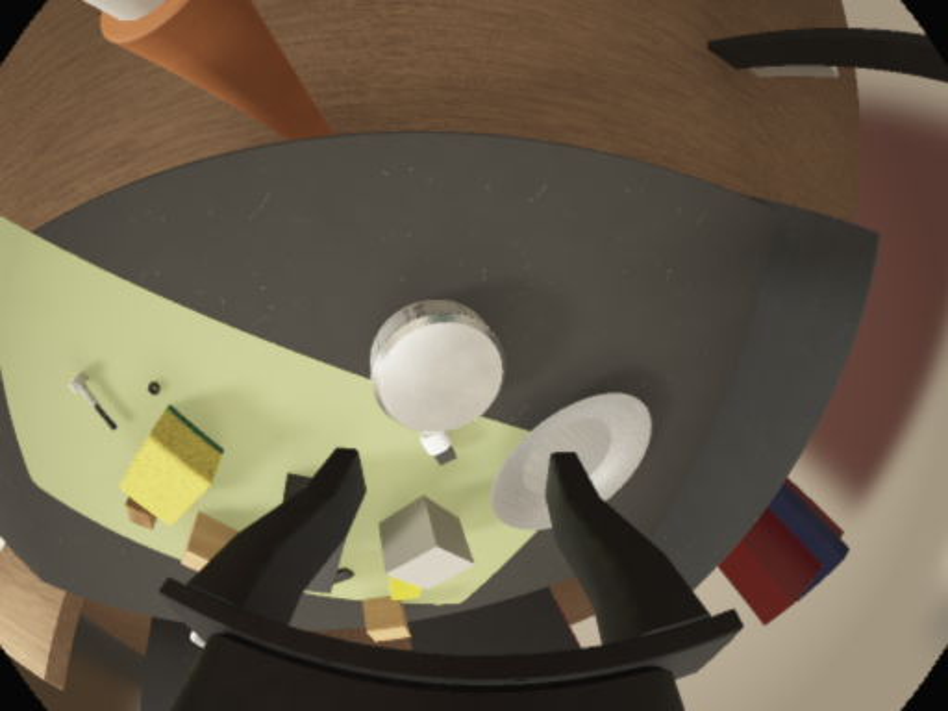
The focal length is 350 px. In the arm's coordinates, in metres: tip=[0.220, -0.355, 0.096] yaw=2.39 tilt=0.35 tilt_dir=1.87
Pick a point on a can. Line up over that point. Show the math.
Can: at (436, 367)
Where the gripper would land: (414, 357)
Offset right in the image ≈ 0.012 m
Offset up in the image ≈ -0.009 m
Image right, in the arm's axes = (cos(yaw), sin(yaw)) = (cos(2.39), sin(2.39)) = (-0.731, 0.683)
Image up, in the arm's axes = (-sin(yaw), cos(yaw)) = (-0.683, -0.731)
Move = offset right * image right + offset up * image up = 0.012 * (-0.731, 0.683) + (-0.009) * (-0.683, -0.731) = (-0.003, 0.015) m
Target = tip + move = (0.220, -0.355) + (-0.003, 0.015) = (0.217, -0.340) m
Length of the move = sqrt((-0.003)^2 + 0.015^2) = 0.015 m
Lined up already (within 0.02 m)? 0.015 < 0.02, so yes
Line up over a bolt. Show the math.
Bolt: at (91, 399)
Where the gripper would land: (414, 357)
Offset right in the image ≈ -0.274 m
Offset up in the image ≈ -0.007 m
Image right, in the arm's axes = (cos(yaw), sin(yaw)) = (cos(2.39), sin(2.39)) = (-0.731, 0.683)
Image up, in the arm's axes = (-sin(yaw), cos(yaw)) = (-0.683, -0.731)
Move = offset right * image right + offset up * image up = -0.274 * (-0.731, 0.683) + (-0.007) * (-0.683, -0.731) = (0.205, -0.182) m
Target = tip + move = (0.220, -0.355) + (0.205, -0.182) = (0.425, -0.537) m
Length of the move = sqrt(0.205^2 + (-0.182)^2) = 0.274 m
Lined up already (within 0.02 m)? 0.274 >= 0.02, so no
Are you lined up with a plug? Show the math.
Plug: at (439, 447)
Where the gripper would land: (414, 357)
Offset right in the image ≈ 0.013 m
Offset up in the image ≈ -0.087 m
Image right, in the arm's axes = (cos(yaw), sin(yaw)) = (cos(2.39), sin(2.39)) = (-0.731, 0.683)
Image up, in the arm's axes = (-sin(yaw), cos(yaw)) = (-0.683, -0.731)
Move = offset right * image right + offset up * image up = 0.013 * (-0.731, 0.683) + (-0.087) * (-0.683, -0.731) = (0.050, 0.072) m
Target = tip + move = (0.220, -0.355) + (0.050, 0.072) = (0.270, -0.283) m
Length of the move = sqrt(0.050^2 + 0.072^2) = 0.088 m
Lined up (within 0.02 m)? 0.088 >= 0.02, so no
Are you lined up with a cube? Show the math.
Cube: at (424, 543)
Where the gripper would land: (414, 357)
Offset right in the image ≈ -0.012 m, ignoring height (the point only appears right of the landing spot because of the viewpoint)
Offset up in the image ≈ -0.166 m
Image right, in the arm's axes = (cos(yaw), sin(yaw)) = (cos(2.39), sin(2.39)) = (-0.731, 0.683)
Image up, in the arm's axes = (-sin(yaw), cos(yaw)) = (-0.683, -0.731)
Move = offset right * image right + offset up * image up = -0.012 * (-0.731, 0.683) + (-0.166) * (-0.683, -0.731) = (0.122, 0.113) m
Target = tip + move = (0.220, -0.355) + (0.122, 0.113) = (0.342, -0.242) m
Length of the move = sqrt(0.122^2 + 0.113^2) = 0.166 m
Lined up (within 0.02 m)? 0.166 >= 0.02, so no
